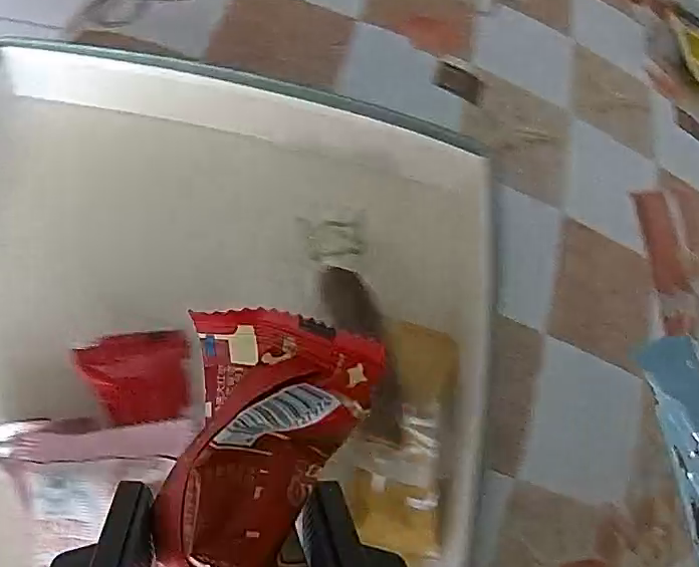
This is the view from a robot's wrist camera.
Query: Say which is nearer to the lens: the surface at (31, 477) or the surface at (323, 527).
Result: surface at (323, 527)
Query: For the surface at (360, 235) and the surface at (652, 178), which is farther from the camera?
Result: surface at (652, 178)
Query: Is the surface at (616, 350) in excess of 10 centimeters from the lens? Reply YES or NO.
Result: YES
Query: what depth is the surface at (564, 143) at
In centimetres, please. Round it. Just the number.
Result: 30
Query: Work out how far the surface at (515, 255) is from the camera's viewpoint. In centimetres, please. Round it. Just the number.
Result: 27
